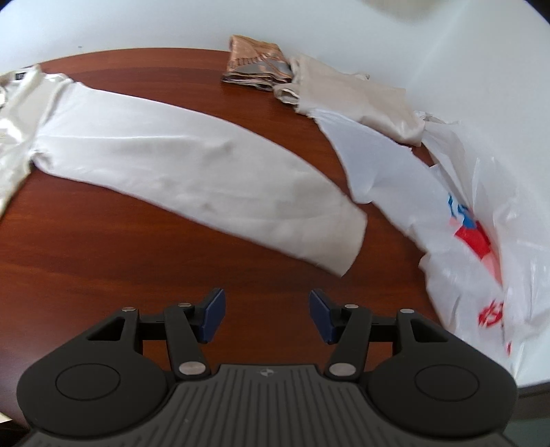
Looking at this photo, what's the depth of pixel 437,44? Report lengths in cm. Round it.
Depth: 39 centimetres.
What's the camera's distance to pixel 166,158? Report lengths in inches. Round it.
Close to 12 inches.
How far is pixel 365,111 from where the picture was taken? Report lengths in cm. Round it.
Maybe 40 centimetres.
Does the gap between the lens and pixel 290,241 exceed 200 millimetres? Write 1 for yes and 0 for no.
1
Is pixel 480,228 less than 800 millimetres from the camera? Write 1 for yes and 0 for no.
1
